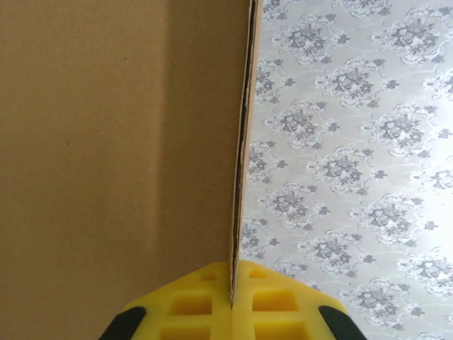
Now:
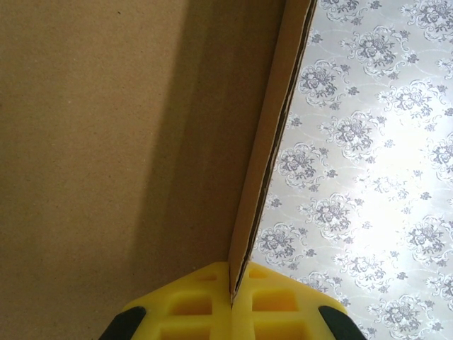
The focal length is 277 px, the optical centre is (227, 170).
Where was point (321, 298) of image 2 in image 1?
on the gripper
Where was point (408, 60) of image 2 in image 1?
out of view
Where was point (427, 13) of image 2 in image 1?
out of view
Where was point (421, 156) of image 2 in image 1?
out of view
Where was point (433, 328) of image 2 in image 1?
out of view
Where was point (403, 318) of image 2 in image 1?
out of view
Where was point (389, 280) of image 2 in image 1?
out of view
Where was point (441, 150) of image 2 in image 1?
out of view
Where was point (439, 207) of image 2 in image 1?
out of view
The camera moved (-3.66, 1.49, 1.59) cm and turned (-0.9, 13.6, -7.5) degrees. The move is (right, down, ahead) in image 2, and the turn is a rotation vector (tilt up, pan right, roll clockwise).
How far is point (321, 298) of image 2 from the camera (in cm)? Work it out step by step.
In image 1: it moves with the camera, so can't triangulate
Depth by eye: about 6.5 cm
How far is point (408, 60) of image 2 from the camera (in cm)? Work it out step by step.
In image 1: out of view, so can't triangulate
Depth by eye: about 36.8 cm
